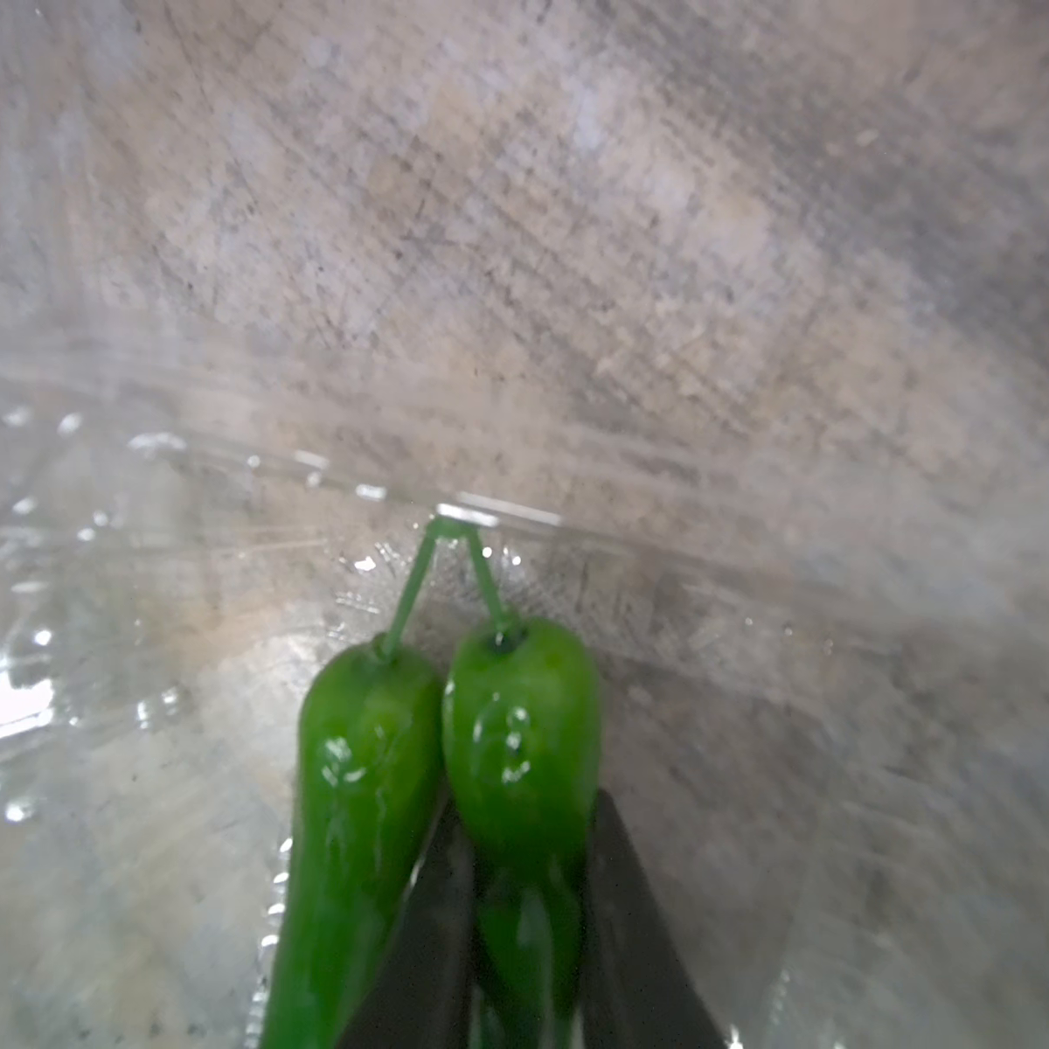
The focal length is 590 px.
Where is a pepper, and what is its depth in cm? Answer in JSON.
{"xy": [522, 690], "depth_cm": 7.8}
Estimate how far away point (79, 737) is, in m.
0.117
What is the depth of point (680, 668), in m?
0.096
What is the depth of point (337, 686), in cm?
8.6
